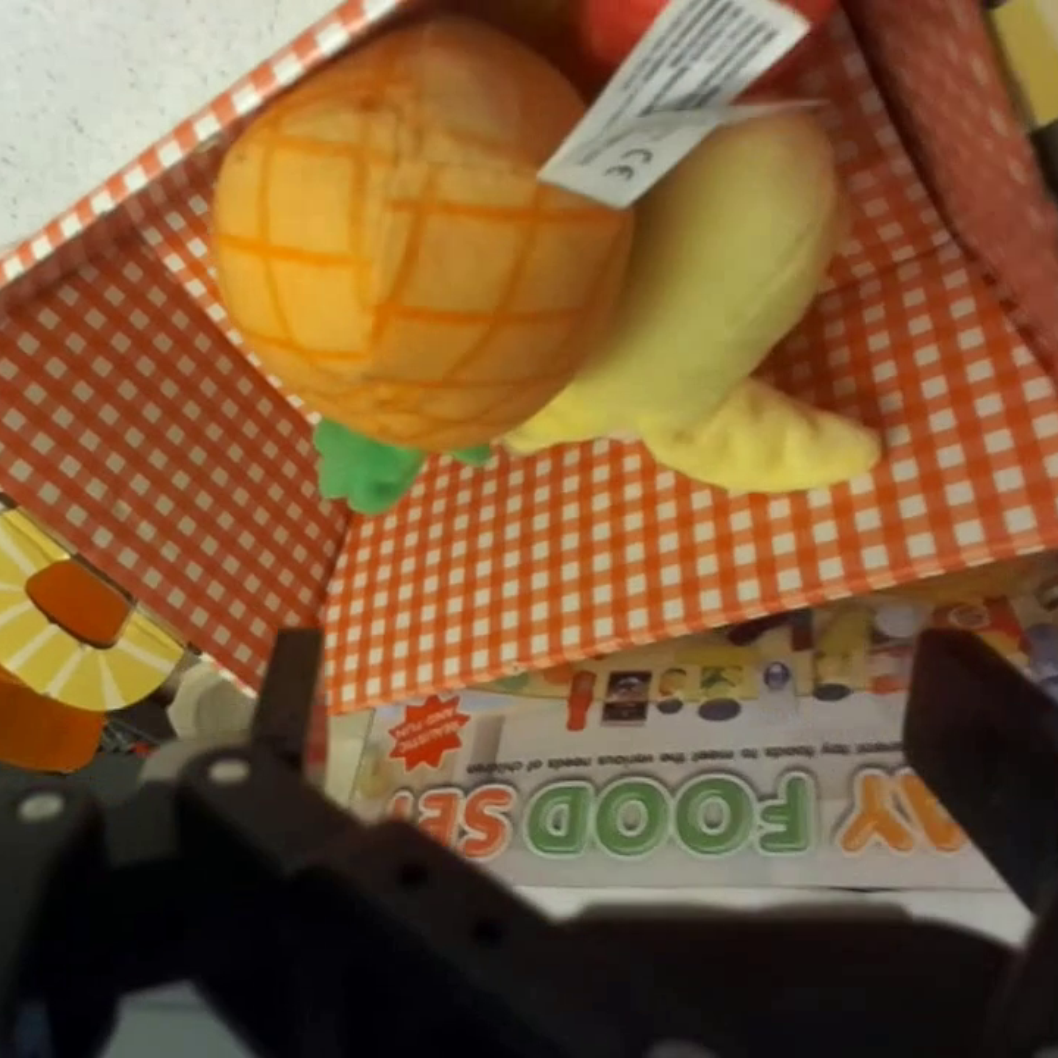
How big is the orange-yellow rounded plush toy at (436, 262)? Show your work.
Physical size ≈ 8.1 cm
Edges: (326, 68), (525, 419)
Size in the image = √((525 − 326)² + (419 − 68)²) = 403 px
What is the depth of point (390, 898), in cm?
8.9
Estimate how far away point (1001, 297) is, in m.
0.262
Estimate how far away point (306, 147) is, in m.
0.196
